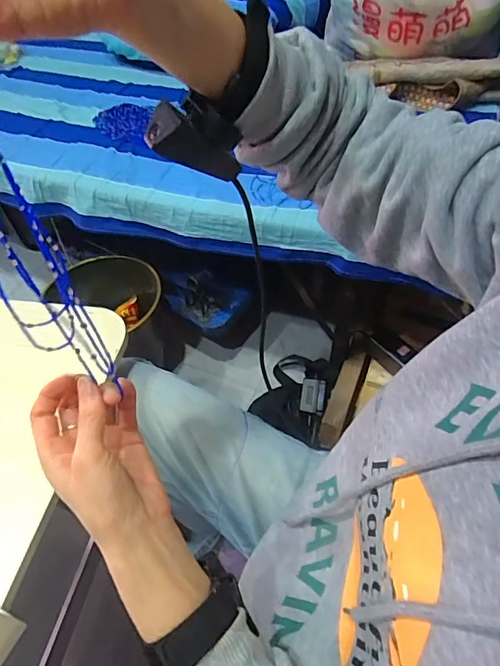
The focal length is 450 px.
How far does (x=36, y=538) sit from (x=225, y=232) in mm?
545

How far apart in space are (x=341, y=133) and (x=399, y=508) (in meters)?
0.270

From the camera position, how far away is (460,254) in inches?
12.34

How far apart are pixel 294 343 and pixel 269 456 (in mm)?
591

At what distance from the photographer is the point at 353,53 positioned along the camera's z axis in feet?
3.376

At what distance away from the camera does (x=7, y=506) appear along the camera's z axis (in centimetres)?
41.6

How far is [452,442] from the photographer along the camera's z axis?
0.261 metres

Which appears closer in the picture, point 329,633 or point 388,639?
point 388,639

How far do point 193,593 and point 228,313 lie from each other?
2.436 feet

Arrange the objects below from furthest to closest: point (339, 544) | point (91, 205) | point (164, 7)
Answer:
point (91, 205)
point (339, 544)
point (164, 7)

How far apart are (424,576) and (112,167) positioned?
2.744 feet

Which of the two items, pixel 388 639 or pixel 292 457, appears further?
pixel 292 457

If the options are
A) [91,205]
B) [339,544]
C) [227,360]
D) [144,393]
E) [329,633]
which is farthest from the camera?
[227,360]

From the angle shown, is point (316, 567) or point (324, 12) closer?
point (316, 567)

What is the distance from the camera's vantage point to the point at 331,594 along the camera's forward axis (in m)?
0.357

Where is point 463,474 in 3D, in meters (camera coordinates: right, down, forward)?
(0.114, 0.075, 0.248)

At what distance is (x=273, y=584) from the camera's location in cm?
42.0

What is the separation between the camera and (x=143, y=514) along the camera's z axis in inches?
11.96

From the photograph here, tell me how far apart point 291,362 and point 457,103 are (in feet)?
2.131

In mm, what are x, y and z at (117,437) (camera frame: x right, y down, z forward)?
(-100, 78, 342)

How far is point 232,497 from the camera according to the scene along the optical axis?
555 mm

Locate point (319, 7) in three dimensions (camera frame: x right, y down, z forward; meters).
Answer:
(0.172, -0.813, 1.092)

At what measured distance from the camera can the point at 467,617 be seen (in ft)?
0.674
